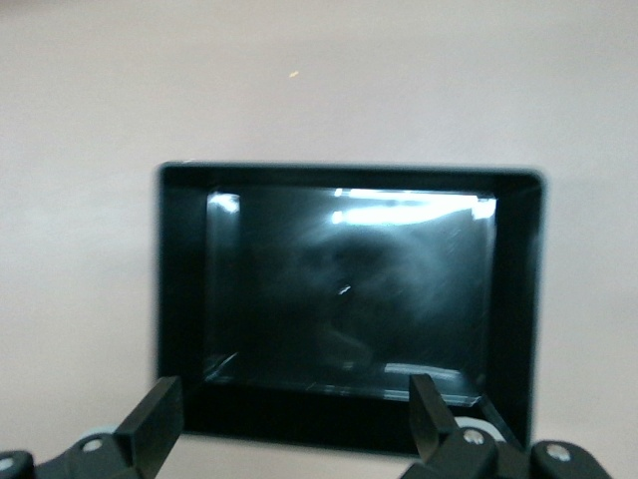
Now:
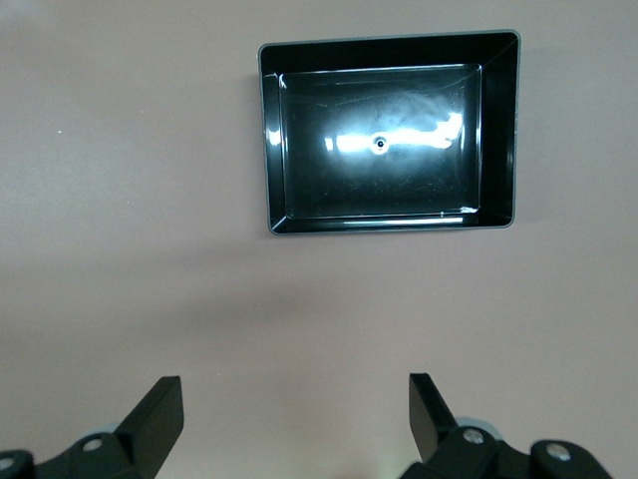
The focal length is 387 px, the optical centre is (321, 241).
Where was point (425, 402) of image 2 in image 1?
on the gripper
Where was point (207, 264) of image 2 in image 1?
[98, 425]
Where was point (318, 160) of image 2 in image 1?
[253, 306]
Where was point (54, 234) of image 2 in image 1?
out of view
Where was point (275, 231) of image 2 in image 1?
hidden
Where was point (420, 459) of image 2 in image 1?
on the gripper
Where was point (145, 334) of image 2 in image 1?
out of view
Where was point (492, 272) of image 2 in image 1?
out of view
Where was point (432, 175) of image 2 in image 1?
[409, 340]
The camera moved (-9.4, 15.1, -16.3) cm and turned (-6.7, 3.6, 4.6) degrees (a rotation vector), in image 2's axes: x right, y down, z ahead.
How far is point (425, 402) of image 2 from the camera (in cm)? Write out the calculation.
Same point in image 1: it moves with the camera, so can't triangulate
Estimated depth ≈ 12.4 cm
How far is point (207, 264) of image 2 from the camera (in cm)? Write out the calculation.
Same point in image 1: (98, 425)
Lens distortion: small
Corrected for the turn = (98, 425) rotated by (6.7, -3.6, -4.6) degrees = (90, 395)
Parallax in y = 395 - 264 = 131 px
Pixels from centre = 395 - 241 = 154 px
Depth = (focal length · move down - pixels from centre · move ahead) / parallax = (387 · 15.1 - 154 · (-16.3)) / 131 = (5843.7 - (-2510.2)) / 131 = 8353.9 / 131 = 63.8 cm
